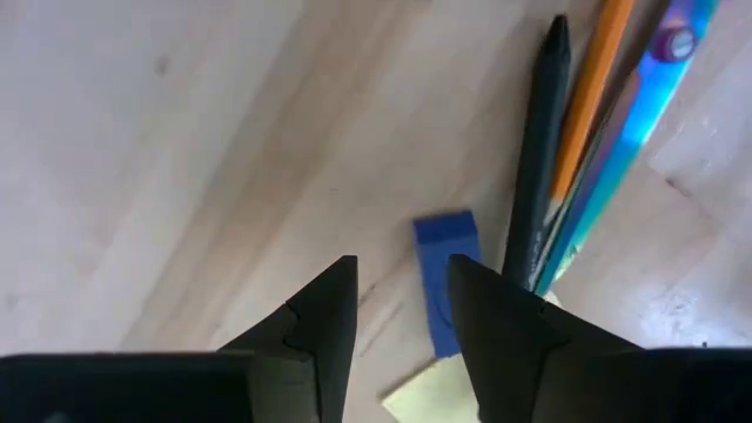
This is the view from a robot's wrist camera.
How far must I push the gripper forward so the fingertips line up with the orange pencil? 2 cm.
How far do you have to raise or lower the gripper, in its own frame, to point straight at the orange pencil? Up: 6 cm.
After a 3 cm push forward along its pointing axis, is the end effector still shy of the blue eraser? No.
In this picture, the blue eraser is left of the gripper or right? Right.
How far left or right of the fingertips is the orange pencil? Right: 5 cm.
